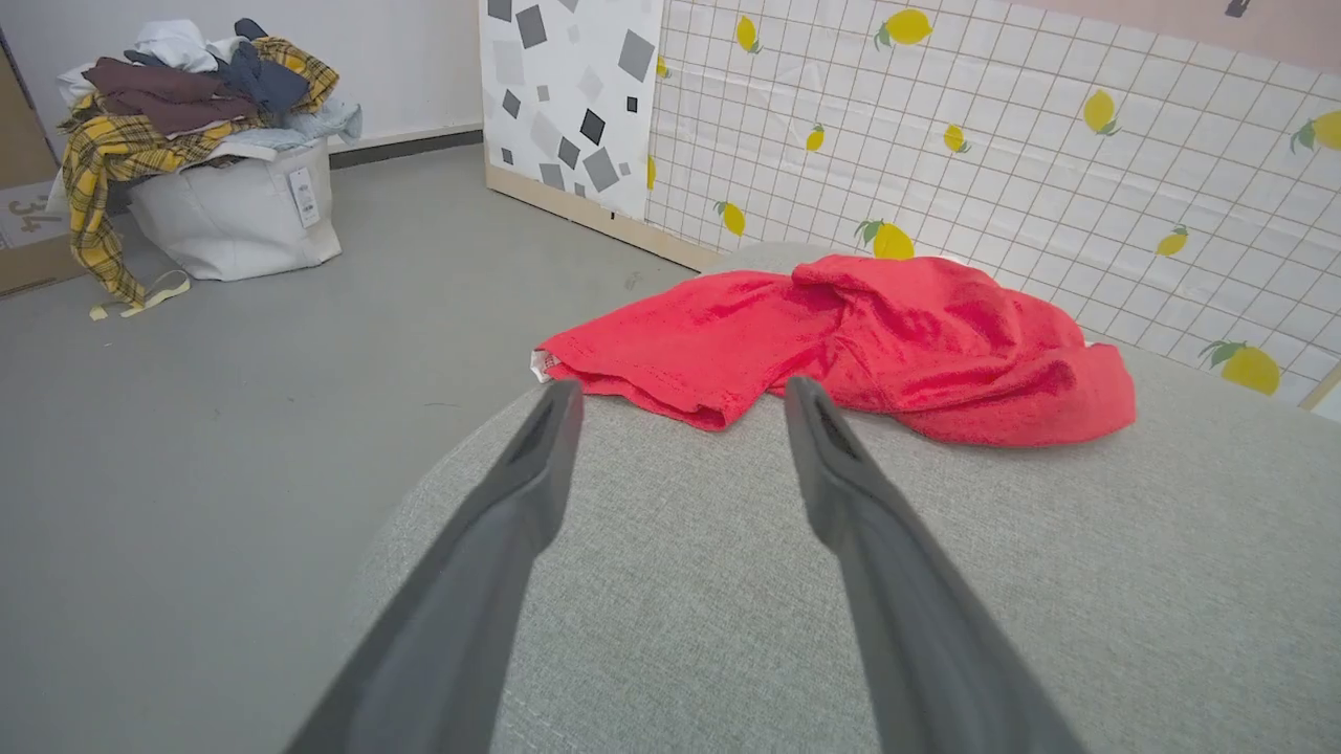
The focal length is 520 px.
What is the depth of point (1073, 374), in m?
0.258
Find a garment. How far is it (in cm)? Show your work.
Pixel: (183, 101)
Edges: (160, 132), (174, 68)
Apparent span = √((174 − 160)² + (132 − 68)²) = 66 px
Actual span ≈ 9.9 cm
Depth = focal length × actual span ÷ apparent span = 520 × 9.9 ÷ 66 = 78.0 cm
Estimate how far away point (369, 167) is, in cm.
145.9
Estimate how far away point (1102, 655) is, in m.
0.198
